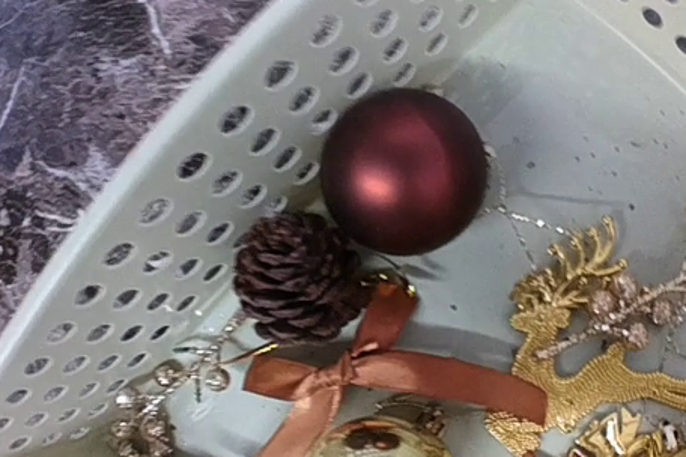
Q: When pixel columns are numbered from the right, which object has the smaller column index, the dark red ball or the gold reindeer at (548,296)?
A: the gold reindeer
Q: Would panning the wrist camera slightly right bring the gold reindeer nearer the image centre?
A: yes
